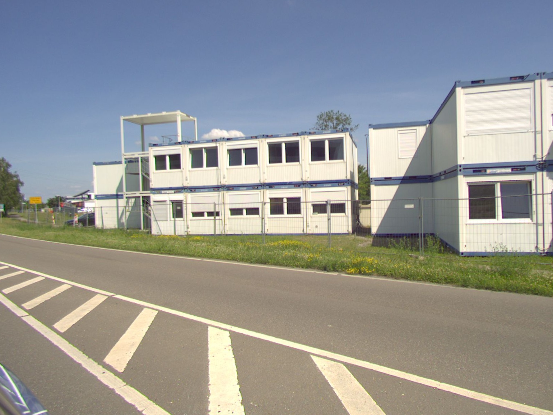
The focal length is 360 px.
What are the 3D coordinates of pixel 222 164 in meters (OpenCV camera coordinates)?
(-3.09, -2.45, 20.97)

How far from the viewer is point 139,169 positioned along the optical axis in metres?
29.8

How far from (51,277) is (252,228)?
1240 cm

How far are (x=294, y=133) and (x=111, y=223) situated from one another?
19.1 m

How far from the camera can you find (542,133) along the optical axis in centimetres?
1063

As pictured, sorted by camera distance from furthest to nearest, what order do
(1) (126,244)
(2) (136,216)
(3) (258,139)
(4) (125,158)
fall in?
(2) (136,216) > (4) (125,158) > (3) (258,139) > (1) (126,244)

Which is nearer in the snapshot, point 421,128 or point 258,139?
point 421,128

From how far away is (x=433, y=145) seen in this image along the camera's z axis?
1689cm

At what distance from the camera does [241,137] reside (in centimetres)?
2041

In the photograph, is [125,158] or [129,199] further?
[129,199]

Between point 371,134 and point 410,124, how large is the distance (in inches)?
76.6

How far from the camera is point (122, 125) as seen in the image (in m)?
27.2

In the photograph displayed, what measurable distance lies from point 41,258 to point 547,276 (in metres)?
13.8

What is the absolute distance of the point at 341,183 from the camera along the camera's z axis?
19081 mm

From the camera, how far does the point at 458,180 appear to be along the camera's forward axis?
11530mm

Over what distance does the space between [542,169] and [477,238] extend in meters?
2.79

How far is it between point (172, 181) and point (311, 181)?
28.2 feet

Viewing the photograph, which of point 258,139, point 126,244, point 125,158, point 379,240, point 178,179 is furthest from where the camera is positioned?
point 125,158

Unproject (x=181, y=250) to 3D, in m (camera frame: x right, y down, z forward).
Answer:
(-3.11, 1.39, 12.03)

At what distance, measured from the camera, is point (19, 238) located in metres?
21.7

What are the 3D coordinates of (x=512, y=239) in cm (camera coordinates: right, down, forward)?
(748, 97, 1097)

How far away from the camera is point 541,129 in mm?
10615

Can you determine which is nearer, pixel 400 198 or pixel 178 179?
pixel 400 198
